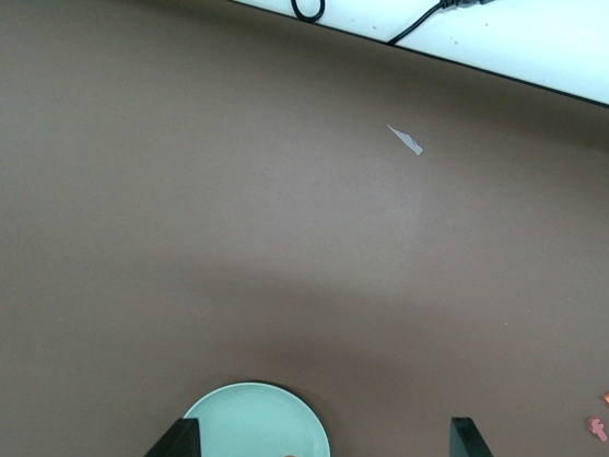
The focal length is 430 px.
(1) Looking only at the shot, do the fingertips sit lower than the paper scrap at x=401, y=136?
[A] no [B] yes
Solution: B
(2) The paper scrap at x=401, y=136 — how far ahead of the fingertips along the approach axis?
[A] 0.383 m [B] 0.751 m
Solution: A
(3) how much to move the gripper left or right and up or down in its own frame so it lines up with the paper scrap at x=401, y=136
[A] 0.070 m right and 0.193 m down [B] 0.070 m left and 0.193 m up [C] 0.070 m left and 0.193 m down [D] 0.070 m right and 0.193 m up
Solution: D
